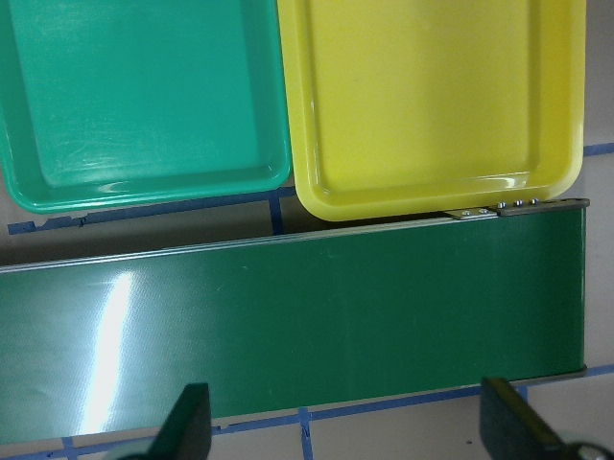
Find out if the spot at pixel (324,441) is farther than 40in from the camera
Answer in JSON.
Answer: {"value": false}
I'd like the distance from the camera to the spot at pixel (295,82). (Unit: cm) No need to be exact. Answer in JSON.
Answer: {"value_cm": 38}
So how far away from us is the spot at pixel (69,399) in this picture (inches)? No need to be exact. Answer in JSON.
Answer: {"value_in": 15}
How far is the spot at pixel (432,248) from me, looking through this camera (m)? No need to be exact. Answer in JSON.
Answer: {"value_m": 0.37}
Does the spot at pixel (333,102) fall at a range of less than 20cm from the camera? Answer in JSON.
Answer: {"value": false}
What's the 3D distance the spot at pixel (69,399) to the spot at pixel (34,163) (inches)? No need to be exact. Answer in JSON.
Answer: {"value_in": 8}
